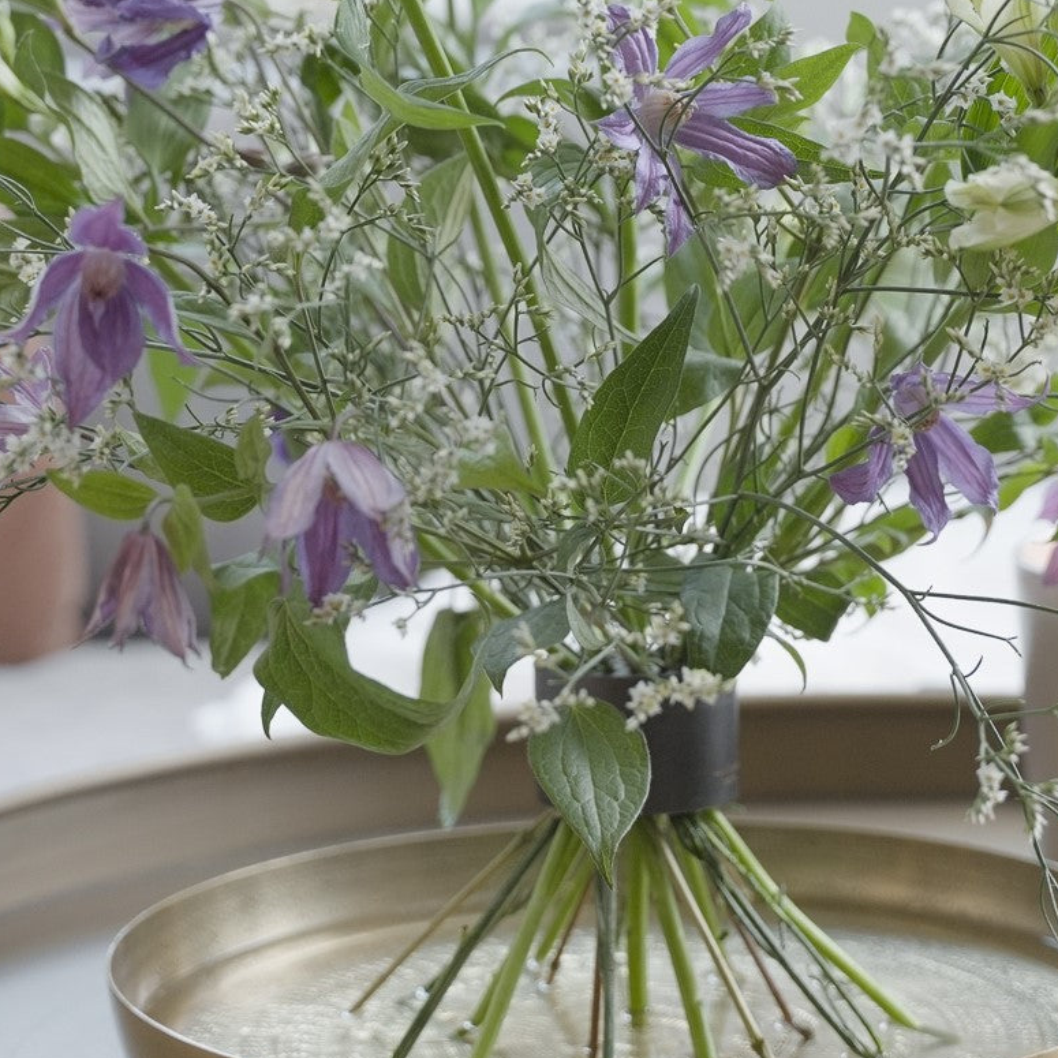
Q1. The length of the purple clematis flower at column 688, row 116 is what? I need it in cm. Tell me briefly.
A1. Around 4.9 cm, longest side.

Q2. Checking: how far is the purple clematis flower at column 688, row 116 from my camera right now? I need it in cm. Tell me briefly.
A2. Close to 69.8 cm.

